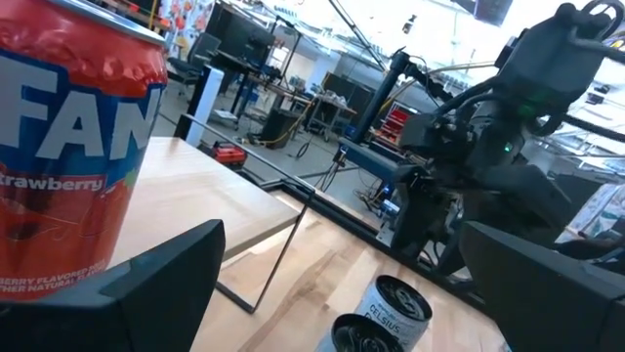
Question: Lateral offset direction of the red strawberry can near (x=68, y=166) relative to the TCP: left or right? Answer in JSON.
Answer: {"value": "left"}

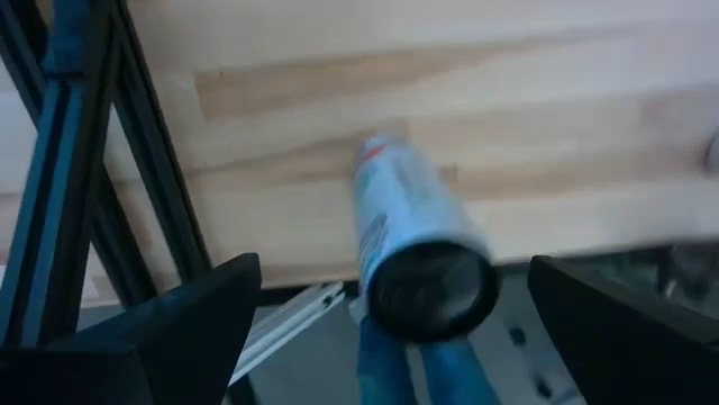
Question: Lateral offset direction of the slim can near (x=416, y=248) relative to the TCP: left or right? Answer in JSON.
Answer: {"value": "right"}

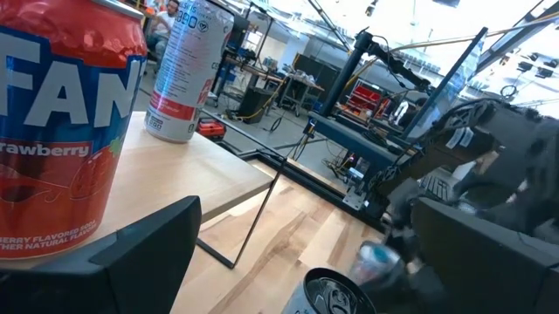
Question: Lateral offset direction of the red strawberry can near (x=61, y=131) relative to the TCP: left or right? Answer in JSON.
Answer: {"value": "left"}

